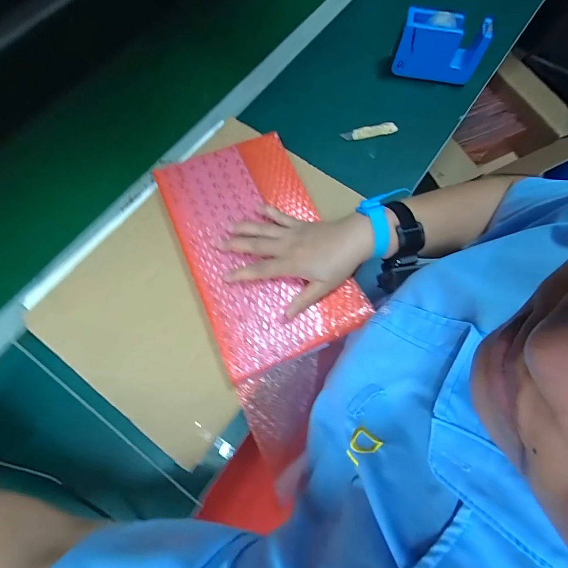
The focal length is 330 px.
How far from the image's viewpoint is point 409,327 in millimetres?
297

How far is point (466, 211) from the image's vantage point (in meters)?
0.408

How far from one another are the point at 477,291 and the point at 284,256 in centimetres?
20.8

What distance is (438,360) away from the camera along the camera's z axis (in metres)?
0.254

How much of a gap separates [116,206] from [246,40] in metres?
0.733

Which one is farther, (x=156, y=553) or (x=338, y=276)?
(x=338, y=276)

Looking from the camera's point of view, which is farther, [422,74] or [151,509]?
[422,74]

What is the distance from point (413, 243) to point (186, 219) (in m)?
0.290

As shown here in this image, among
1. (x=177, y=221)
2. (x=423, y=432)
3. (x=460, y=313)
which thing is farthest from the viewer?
(x=177, y=221)

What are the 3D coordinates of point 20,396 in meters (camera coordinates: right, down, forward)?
(-0.314, 0.134, 0.394)

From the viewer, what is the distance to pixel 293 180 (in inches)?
18.43

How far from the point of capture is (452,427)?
0.193 metres

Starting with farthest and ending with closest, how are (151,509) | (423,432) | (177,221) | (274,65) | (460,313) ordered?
(274,65) → (177,221) → (151,509) → (460,313) → (423,432)

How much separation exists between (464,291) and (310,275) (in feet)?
0.546

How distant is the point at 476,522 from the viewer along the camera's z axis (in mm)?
163

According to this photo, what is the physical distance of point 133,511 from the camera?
341 mm

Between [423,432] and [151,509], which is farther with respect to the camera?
[151,509]

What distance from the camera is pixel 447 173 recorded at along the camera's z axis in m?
1.072

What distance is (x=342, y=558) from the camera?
0.181 m

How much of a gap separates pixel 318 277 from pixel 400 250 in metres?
0.105

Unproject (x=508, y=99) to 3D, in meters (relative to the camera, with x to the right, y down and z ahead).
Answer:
(0.871, -0.716, 1.283)

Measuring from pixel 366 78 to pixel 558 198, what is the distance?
38.6 centimetres

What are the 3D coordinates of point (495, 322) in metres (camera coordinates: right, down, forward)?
(0.147, 0.027, 0.230)
